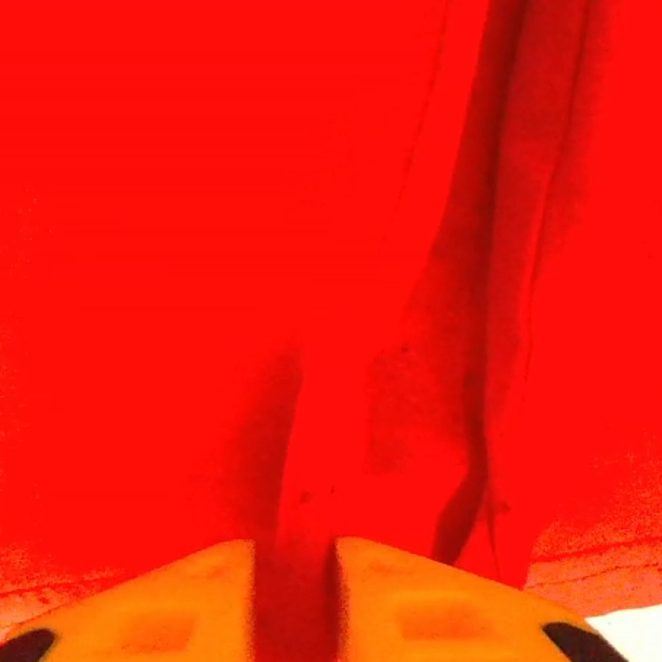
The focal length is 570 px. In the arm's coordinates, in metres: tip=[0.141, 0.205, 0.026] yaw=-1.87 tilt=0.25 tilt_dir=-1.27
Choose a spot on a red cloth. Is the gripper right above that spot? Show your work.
Red cloth: at (111, 218)
Spot straight below the gripper: (282, 524)
Offset right in the image ≈ -0.025 m
Offset up in the image ≈ 0.054 m
Image right, in the arm's axes = (cos(yaw), sin(yaw)) = (cos(-1.87), sin(-1.87)) = (-0.295, -0.956)
Image up, in the arm's axes = (-sin(yaw), cos(yaw)) = (0.956, -0.295)
Move = offset right · image right + offset up · image up = -0.025 · (-0.295, -0.956) + 0.054 · (0.956, -0.295) = (0.059, 0.008) m
Target = tip + move = (0.141, 0.205) + (0.059, 0.008) = (0.200, 0.213) m
Distance to move = √(0.059² + 0.008²) = 0.060 m
Lined up (within 0.02 m)? 0.060 ≥ 0.02, so no
